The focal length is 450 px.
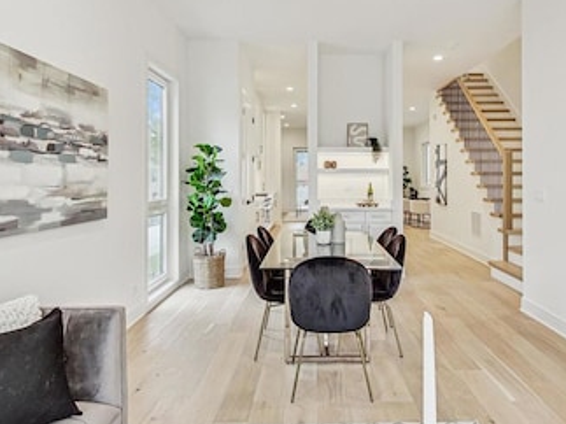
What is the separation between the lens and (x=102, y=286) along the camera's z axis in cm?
361

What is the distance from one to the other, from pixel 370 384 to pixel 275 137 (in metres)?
10.2

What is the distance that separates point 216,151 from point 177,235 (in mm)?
1119

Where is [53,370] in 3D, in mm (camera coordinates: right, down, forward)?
(-864, 594, 1849)

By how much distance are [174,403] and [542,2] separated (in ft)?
14.1

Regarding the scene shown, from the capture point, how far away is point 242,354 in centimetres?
350

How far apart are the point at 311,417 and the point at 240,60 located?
4656mm

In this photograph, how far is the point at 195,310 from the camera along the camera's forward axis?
15.3 feet

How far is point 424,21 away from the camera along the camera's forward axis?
4.90m

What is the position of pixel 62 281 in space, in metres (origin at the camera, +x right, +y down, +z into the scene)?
(-1.38, 0.42, 3.02)

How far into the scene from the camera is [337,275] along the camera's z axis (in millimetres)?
2687

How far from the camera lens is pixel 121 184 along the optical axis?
3921 mm

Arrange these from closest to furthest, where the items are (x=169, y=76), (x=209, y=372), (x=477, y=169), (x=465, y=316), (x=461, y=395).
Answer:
(x=461, y=395)
(x=209, y=372)
(x=465, y=316)
(x=169, y=76)
(x=477, y=169)

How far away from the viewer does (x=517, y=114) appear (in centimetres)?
716

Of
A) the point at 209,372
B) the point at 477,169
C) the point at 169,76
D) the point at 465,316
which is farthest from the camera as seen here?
the point at 477,169

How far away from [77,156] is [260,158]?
6752mm

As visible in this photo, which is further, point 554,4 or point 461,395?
point 554,4

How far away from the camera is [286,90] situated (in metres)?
8.86

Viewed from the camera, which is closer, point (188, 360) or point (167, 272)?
point (188, 360)

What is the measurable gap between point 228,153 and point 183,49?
1395 mm

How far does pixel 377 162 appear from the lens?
6.28 m

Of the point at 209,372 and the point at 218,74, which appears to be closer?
the point at 209,372

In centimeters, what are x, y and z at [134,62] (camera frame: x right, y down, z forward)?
(-131, -136, 407)
